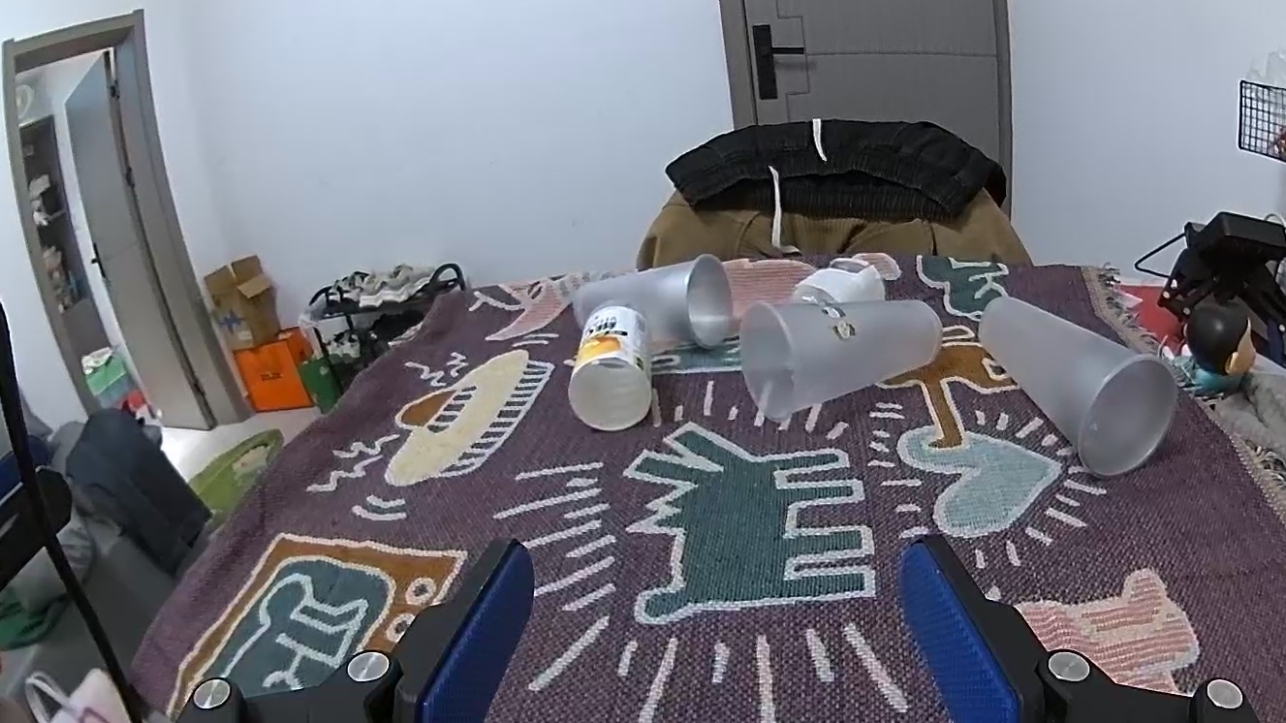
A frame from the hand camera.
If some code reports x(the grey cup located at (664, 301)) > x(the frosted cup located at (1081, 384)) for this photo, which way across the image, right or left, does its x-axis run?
Left
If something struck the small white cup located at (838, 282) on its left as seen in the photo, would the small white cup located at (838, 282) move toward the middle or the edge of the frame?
The edge
